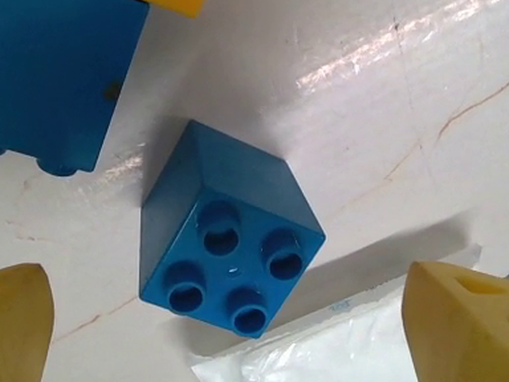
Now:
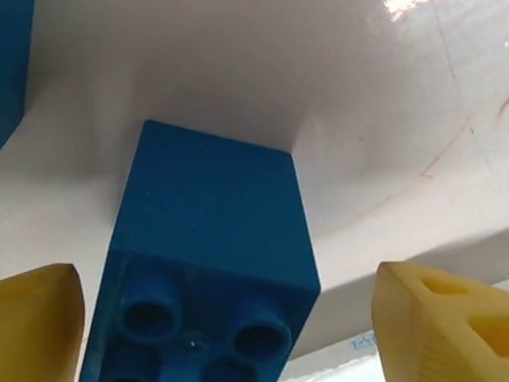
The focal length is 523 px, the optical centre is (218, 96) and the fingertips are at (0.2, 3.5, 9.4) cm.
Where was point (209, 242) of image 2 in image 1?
[263, 200]
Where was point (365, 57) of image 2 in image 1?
[354, 90]
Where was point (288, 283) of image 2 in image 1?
[309, 228]
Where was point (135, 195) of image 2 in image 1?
[210, 160]
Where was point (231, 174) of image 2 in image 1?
[257, 165]
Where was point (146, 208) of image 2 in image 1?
[218, 169]
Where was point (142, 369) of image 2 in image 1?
[200, 282]
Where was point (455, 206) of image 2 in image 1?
[406, 203]
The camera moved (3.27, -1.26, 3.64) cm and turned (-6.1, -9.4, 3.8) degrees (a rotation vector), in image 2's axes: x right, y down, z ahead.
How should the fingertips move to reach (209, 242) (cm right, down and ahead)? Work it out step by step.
Same point in image 1: (263, 200)
Lens distortion: small
Without the rotation = (263, 200) rotated by (6.1, 9.4, -3.8) degrees = (355, 139)
Disparity in x = 355 - 209 = 146 px
Pixels from centre = 355 - 218 = 137 px
Depth = (focal length * move right - pixels from centre * move ahead) / disparity = (523 * 3.27 - 137 * 3.64) / 146 = (1710.21 - 498.68) / 146 = 1211.53 / 146 = 8.3 cm
Right of the camera = (x - centre x) * depth / focal length = (209 - 218) * 8.3 / 523 = -0.1 cm
Down from the camera = (y - centre y) * depth / focal length = (242 - 96) * 8.3 / 523 = 2.3 cm
From the fingertips = (right, down, depth) - fingertips = (-0.1, 2.3, 8.3) - (0.2, 3.5, 9.4) = (-0.3, -1.2, -1.1) cm
Would closing now pinch that exact spot? maybe
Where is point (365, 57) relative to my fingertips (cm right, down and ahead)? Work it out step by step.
Same point in image 1: (354, 90)
Lens distortion: small
Without the rotation = (354, 90) rotated by (6.1, 9.4, -3.8) degrees = (449, 19)
Disparity in x = 449 - 365 = 84 px
Pixels from centre = 449 - 218 = 231 px
Depth = (focal length * move right - pixels from centre * move ahead) / disparity = (523 * 3.27 - 231 * 3.64) / 84 = (1710.21 - 840.84) / 84 = 869.37 / 84 = 10.3 cm
Right of the camera = (x - centre x) * depth / focal length = (365 - 218) * 10.3 / 523 = 2.9 cm
Down from the camera = (y - centre y) * depth / focal length = (57 - 96) * 10.3 / 523 = -0.8 cm
From the fingertips = (right, down, depth) - fingertips = (2.9, -0.8, 10.3) - (0.2, 3.5, 9.4) = (2.7, -4.3, 0.9) cm
Would closing now pinch that exact spot? no
